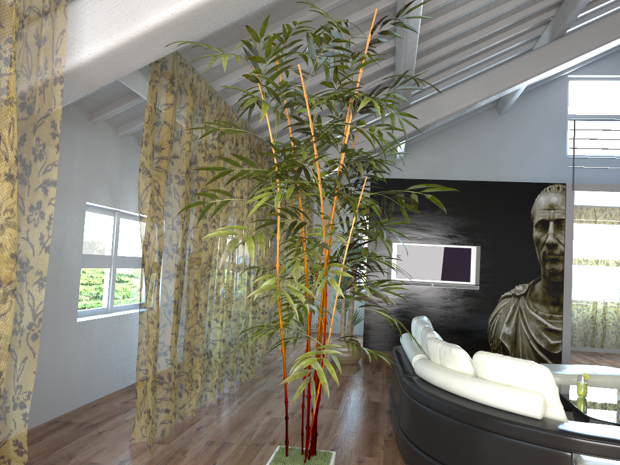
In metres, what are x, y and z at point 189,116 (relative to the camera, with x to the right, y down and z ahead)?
(-2.70, -2.60, 12.05)

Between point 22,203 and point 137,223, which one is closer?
point 137,223

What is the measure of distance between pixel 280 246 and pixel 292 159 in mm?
13660

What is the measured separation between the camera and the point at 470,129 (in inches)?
383

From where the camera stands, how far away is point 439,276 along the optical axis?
795 centimetres

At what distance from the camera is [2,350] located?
11126 mm

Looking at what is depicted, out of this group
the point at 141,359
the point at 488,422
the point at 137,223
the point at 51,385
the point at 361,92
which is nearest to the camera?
the point at 361,92

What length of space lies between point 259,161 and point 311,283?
34.2ft

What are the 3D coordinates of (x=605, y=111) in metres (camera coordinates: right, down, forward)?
(5.24, -2.15, 9.53)

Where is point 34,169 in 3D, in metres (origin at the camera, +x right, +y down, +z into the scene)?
(-3.56, -0.82, 6.95)

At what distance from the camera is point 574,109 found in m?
9.60

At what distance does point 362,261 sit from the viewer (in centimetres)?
250

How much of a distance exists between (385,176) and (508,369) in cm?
733

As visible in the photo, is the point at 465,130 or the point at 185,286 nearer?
the point at 185,286

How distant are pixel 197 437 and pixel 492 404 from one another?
6.50 ft

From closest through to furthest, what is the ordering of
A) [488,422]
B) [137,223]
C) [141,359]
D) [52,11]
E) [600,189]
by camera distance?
1. [488,422]
2. [137,223]
3. [52,11]
4. [600,189]
5. [141,359]

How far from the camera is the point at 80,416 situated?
398cm

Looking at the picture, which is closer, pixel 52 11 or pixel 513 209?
pixel 52 11

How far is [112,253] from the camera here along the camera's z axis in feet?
16.0

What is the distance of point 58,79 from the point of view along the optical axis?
686 centimetres

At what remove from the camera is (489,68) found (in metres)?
7.47

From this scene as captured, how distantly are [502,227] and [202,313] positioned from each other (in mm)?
5788

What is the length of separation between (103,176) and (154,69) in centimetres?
589
